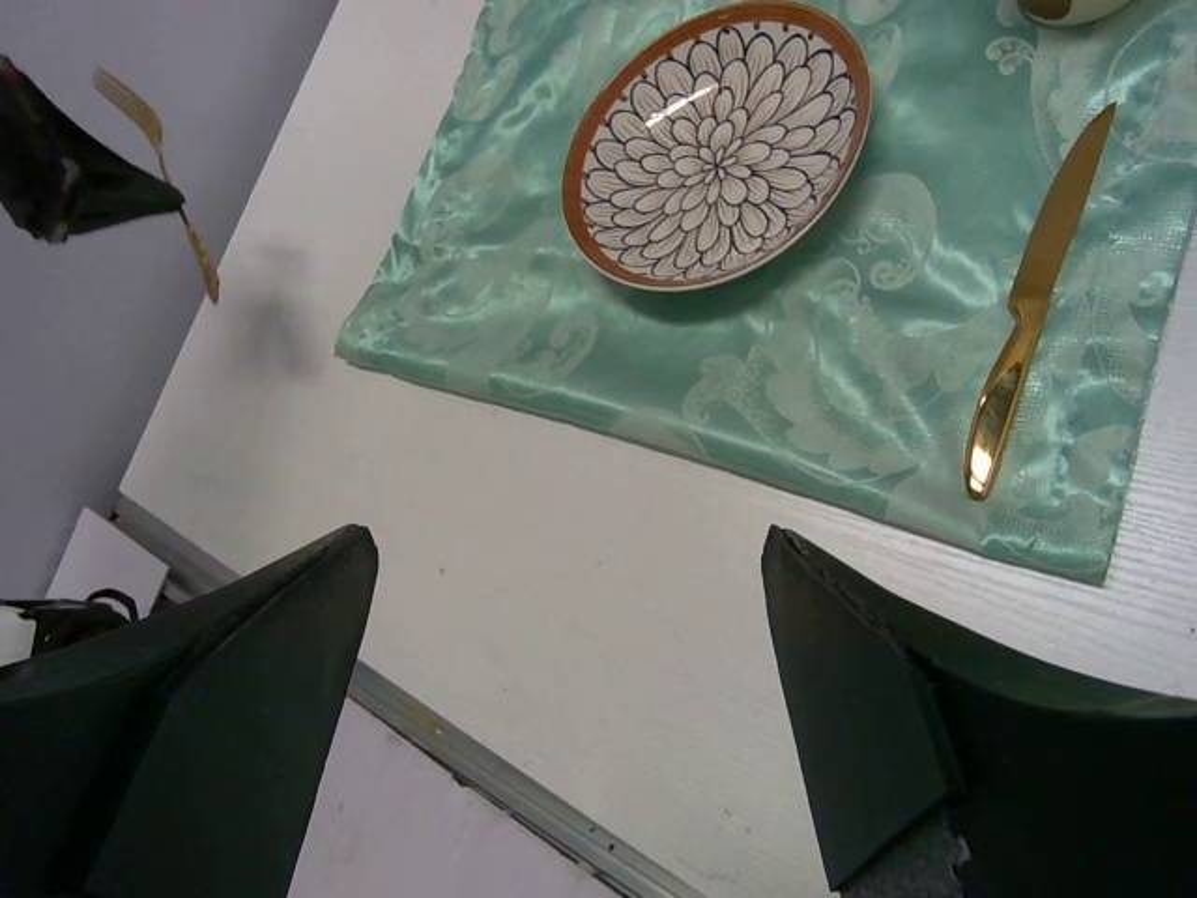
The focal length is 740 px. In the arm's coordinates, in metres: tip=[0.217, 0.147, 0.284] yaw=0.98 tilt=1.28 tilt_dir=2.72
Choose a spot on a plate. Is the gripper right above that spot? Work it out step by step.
Plate: at (717, 148)
Going straight down, the gripper lands at: (848, 652)
Error right in the picture ≈ -0.046 m
Error up in the picture ≈ 0.325 m
Picture right, in the arm's axes = (cos(yaw), sin(yaw)) = (cos(0.98), sin(0.98)) = (0.557, 0.830)
Picture up, in the arm's axes = (-sin(yaw), cos(yaw)) = (-0.830, 0.557)
Move = error right × picture right + error up × picture up = -0.046 × (0.557, 0.830) + 0.325 × (-0.830, 0.557) = (-0.295, 0.143) m
Target = tip + move = (0.217, 0.147) + (-0.295, 0.143) = (-0.078, 0.290) m
Distance to move = √((-0.295)² + 0.143²) = 0.328 m
Lined up (within 0.02 m)? 0.328 ≥ 0.02, so no
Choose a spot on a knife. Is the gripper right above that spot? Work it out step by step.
Knife: at (1050, 242)
Going straight down, the gripper lands at: (848, 652)
Error right in the picture ≈ 0.124 m
Error up in the picture ≈ 0.198 m
Picture right, in the arm's axes = (cos(yaw), sin(yaw)) = (cos(0.98), sin(0.98)) = (0.557, 0.830)
Picture up, in the arm's axes = (-sin(yaw), cos(yaw)) = (-0.830, 0.557)
Move = error right × picture right + error up × picture up = 0.124 × (0.557, 0.830) + 0.198 × (-0.830, 0.557) = (-0.095, 0.213) m
Target = tip + move = (0.217, 0.147) + (-0.095, 0.213) = (0.122, 0.360) m
Distance to move = √((-0.095)² + 0.213²) = 0.233 m
Lined up (within 0.02 m)? 0.233 ≥ 0.02, so no
